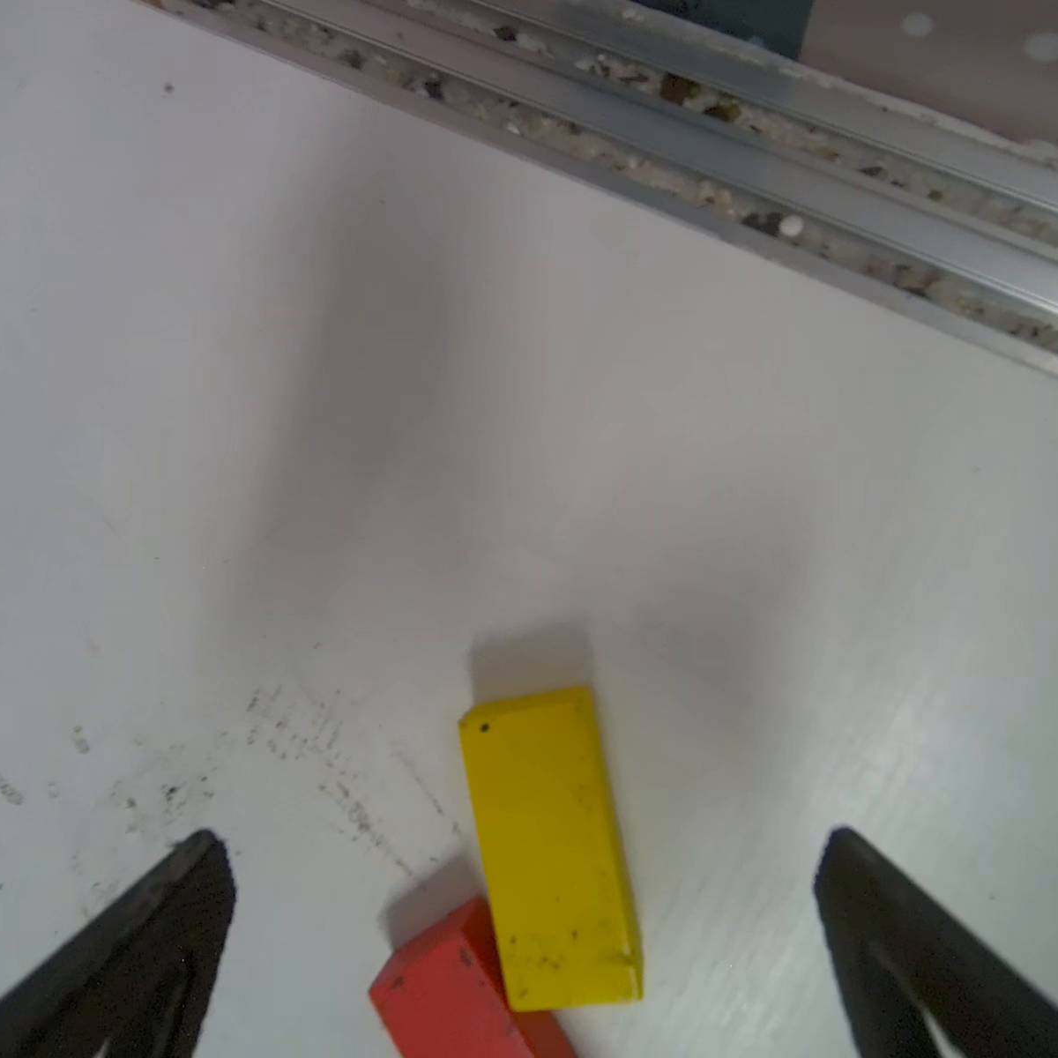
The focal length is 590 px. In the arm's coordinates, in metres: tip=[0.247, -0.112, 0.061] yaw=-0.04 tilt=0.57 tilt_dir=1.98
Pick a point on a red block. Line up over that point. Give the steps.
Red block: pixel (450, 994)
Going straight down, the gripper lands at: (569, 777)
Error right in the image ≈ -0.027 m
Error up in the image ≈ -0.048 m
Image right, in the arm's axes = (cos(yaw), sin(yaw)) = (cos(-0.04), sin(-0.04)) = (0.999, -0.040)
Image up, in the arm's axes = (-sin(yaw), cos(yaw)) = (0.040, 0.999)
Move = error right × image right + error up × image up = -0.027 × (0.999, -0.040) + (-0.048) × (0.040, 0.999) = (-0.029, -0.047) m
Target = tip + move = (0.247, -0.112) + (-0.029, -0.047) = (0.218, -0.159) m
Distance to move = √((-0.029)² + (-0.047)²) = 0.055 m
Lined up to begin with (within 0.02 m)? 0.055 ≥ 0.02, so no
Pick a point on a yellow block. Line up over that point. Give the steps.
Yellow block: pixel (546, 843)
Going straight down, the gripper lands at: (569, 777)
Error right in the image ≈ -0.005 m
Error up in the image ≈ -0.013 m
Image right, in the arm's axes = (cos(yaw), sin(yaw)) = (cos(-0.04), sin(-0.04)) = (0.999, -0.040)
Image up, in the arm's axes = (-sin(yaw), cos(yaw)) = (0.040, 0.999)
Move = error right × image right + error up × image up = -0.005 × (0.999, -0.040) + (-0.013) × (0.040, 0.999) = (-0.006, -0.013) m
Target = tip + move = (0.247, -0.112) + (-0.006, -0.013) = (0.241, -0.125) m
Distance to move = √((-0.006)² + (-0.013)²) = 0.014 m
Lined up to begin with (within 0.02 m)? 0.014 < 0.02, so yes
